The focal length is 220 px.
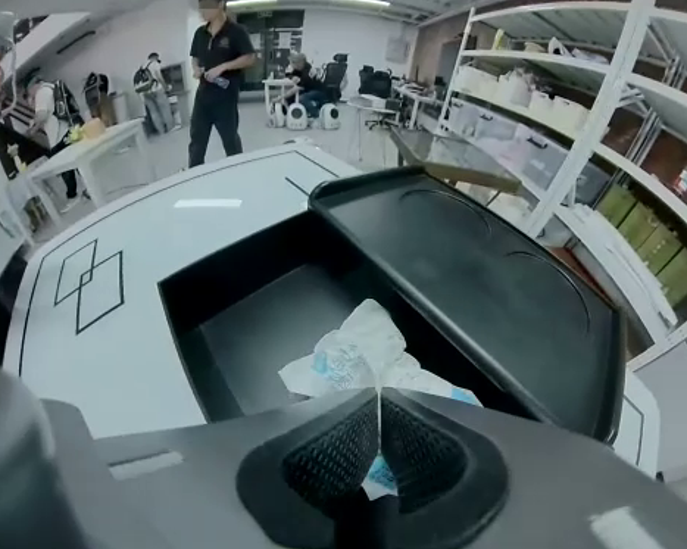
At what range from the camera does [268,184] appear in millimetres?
336

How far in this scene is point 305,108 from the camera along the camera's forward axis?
2.812 metres

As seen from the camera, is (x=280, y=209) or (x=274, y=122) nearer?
(x=280, y=209)

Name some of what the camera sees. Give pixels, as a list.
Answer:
- black box (246,317)
- crumpled wrapper (349,355)
- lid (493,280)

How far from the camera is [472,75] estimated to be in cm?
148.6

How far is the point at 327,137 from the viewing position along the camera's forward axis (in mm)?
2928

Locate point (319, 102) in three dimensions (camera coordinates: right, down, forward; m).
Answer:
(-0.452, -2.655, 2.961)

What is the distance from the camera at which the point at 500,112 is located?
1.425 meters

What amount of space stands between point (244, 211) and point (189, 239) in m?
0.079

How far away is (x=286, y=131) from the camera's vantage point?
305.5cm

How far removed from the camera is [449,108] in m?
2.102

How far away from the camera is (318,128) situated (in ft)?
10.534

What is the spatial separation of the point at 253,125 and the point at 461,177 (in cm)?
374.8

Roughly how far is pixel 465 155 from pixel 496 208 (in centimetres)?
59.4

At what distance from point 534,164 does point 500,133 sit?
45.6 centimetres

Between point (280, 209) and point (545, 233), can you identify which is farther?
point (545, 233)

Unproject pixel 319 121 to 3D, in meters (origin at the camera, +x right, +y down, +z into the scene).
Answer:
(-0.441, -2.401, 3.122)

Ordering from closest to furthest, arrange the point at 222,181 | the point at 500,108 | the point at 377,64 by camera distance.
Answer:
the point at 222,181
the point at 500,108
the point at 377,64
